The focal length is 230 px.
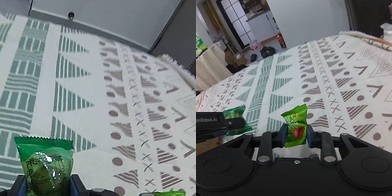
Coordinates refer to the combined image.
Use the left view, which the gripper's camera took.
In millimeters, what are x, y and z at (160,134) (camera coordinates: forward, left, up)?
(408, -117, -64)

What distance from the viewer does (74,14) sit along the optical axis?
147.6 cm

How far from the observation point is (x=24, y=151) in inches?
5.30

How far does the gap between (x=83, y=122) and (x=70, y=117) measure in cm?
2.1

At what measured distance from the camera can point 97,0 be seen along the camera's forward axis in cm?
141.3

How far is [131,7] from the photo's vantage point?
145.2 cm

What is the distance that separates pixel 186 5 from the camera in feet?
4.51

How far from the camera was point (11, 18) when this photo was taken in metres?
0.48

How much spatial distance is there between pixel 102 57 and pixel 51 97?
192 millimetres

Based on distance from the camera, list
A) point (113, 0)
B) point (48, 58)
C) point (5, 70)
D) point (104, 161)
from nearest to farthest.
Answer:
point (104, 161) → point (5, 70) → point (48, 58) → point (113, 0)

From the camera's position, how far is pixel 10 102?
320 mm

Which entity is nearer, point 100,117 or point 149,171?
point 149,171

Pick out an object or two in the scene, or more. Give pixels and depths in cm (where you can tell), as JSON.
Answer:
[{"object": "patterned tablecloth", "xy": [20, 92], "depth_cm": 33.9}, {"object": "dark green candy packet", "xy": [46, 166], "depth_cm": 13.0}, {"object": "light green plum packet", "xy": [171, 194]}]

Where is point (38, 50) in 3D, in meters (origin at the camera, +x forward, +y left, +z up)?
(0.433, 0.114, 0.095)

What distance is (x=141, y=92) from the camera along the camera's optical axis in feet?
1.55

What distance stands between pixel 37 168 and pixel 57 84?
0.885 feet

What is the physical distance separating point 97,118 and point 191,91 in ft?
1.00

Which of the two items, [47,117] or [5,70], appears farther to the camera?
[5,70]
